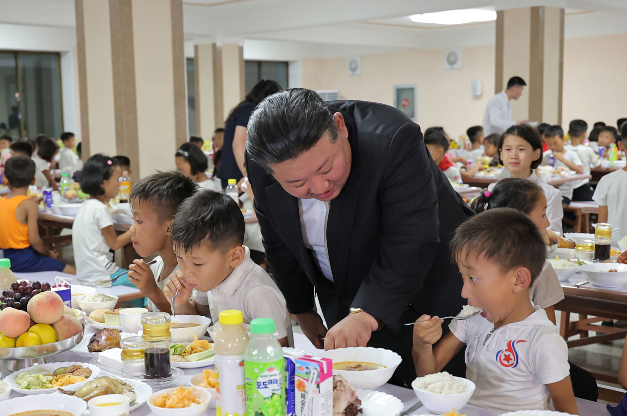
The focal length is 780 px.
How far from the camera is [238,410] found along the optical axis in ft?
4.74

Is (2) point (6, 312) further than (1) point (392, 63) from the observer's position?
No

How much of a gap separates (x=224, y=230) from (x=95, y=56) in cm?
459

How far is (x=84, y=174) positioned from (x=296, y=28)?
8.50 m

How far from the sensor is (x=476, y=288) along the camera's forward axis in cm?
190

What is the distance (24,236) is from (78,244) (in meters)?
0.48

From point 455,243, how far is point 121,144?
4.76 m

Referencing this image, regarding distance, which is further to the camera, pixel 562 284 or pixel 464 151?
pixel 464 151

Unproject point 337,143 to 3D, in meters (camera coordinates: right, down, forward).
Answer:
(0.05, -0.15, 1.81)

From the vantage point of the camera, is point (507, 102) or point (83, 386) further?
point (507, 102)

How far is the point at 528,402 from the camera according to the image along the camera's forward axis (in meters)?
1.88

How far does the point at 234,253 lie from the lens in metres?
2.21

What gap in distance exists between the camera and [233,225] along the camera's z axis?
85.9 inches

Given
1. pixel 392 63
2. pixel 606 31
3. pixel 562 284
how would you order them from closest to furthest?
1. pixel 562 284
2. pixel 606 31
3. pixel 392 63

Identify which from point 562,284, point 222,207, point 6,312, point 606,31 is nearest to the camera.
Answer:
point 6,312

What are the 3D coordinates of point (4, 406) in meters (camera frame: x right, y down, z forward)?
(-0.62, 0.39, 1.52)

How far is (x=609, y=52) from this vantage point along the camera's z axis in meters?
15.5

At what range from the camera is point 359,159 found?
1964mm

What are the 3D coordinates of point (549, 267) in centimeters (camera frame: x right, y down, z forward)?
(79, 20, 266)

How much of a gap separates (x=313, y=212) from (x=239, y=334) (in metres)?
0.70

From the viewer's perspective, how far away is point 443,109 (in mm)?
17418

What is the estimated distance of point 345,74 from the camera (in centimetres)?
1869

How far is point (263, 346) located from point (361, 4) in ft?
35.0
